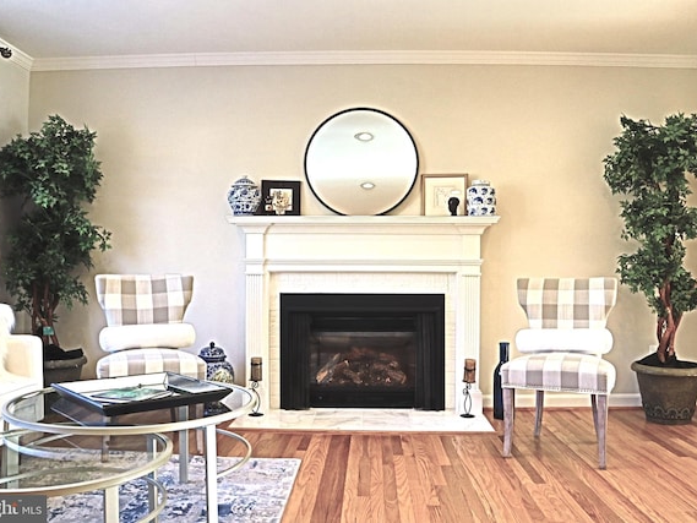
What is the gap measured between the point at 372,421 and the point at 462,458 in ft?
2.78

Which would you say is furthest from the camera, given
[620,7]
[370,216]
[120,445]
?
[370,216]

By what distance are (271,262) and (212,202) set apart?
64cm

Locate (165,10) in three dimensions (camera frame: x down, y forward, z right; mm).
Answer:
(-1444, 3893, -1050)

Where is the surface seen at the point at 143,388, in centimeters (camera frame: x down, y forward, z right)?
(48, 254, -77)

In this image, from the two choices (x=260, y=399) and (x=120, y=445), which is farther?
(x=260, y=399)

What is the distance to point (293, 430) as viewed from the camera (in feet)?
13.1

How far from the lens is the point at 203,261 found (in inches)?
186

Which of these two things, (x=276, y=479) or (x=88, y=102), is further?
(x=88, y=102)

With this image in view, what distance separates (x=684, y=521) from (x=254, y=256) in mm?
2895

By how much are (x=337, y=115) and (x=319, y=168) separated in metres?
0.39

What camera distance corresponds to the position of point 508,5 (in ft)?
12.4

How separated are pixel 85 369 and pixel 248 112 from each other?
2137 millimetres

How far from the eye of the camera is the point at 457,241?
446cm

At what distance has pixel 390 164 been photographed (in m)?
4.61

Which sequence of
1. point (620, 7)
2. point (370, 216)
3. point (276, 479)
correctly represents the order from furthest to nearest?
point (370, 216) → point (620, 7) → point (276, 479)

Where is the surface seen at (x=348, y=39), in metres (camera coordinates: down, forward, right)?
(-1.44, 4.38, 0.00)

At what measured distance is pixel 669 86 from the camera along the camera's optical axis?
4673 mm

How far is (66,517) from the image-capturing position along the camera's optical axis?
2591 mm

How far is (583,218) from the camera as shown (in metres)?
4.65

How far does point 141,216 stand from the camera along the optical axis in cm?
474

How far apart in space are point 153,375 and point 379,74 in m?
2.74
